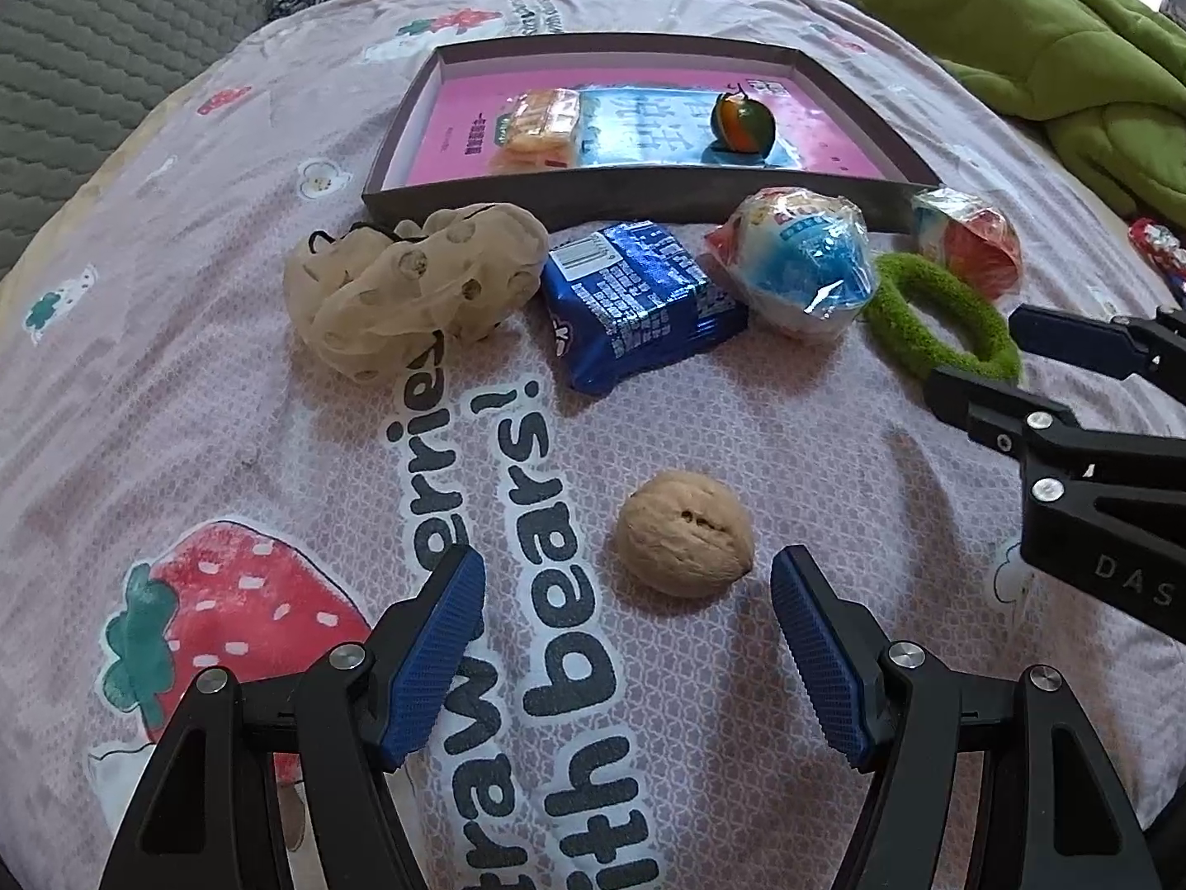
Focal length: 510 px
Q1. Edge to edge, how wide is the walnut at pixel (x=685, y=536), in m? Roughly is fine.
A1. My estimate is 0.03 m.

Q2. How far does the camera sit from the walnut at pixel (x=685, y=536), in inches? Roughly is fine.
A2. Its depth is about 5 in.

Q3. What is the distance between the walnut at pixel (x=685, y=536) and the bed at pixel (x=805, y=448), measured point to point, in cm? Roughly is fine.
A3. ~6 cm

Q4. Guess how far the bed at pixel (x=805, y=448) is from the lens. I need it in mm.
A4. Estimated at 152 mm.

